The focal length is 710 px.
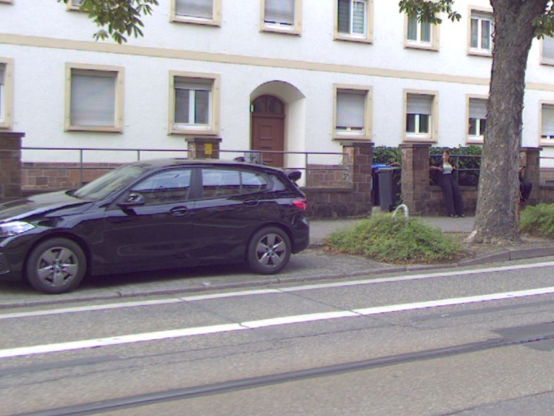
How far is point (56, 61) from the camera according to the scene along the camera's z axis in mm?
18433

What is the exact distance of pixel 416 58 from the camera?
23.6 meters

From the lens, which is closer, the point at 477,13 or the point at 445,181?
the point at 445,181

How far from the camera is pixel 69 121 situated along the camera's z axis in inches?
743

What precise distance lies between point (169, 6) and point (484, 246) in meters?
12.0

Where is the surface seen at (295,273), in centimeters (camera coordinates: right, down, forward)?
(25, 82, 946)

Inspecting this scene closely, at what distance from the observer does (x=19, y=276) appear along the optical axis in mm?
8957

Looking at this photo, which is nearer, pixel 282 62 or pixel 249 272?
pixel 249 272

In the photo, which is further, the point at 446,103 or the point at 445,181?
the point at 446,103

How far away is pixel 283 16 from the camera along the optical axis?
2137 cm

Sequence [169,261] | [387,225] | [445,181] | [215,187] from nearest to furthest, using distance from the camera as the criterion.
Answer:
[169,261] → [215,187] → [387,225] → [445,181]

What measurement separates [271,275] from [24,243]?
2.98 m

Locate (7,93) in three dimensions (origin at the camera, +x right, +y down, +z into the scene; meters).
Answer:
(-6.63, -2.74, 18.01)

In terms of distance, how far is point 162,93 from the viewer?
19.8m

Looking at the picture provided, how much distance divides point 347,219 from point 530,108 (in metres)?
14.5

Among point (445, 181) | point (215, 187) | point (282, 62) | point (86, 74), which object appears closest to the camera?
point (215, 187)

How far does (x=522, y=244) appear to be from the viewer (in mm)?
11160

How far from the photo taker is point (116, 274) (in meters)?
9.27

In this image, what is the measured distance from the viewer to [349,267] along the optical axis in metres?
9.80

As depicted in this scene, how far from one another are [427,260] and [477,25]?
1691cm

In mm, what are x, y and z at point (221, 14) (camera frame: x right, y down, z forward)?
(-1590, -5330, 20305)

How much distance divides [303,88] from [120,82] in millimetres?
5573

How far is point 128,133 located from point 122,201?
11170 mm
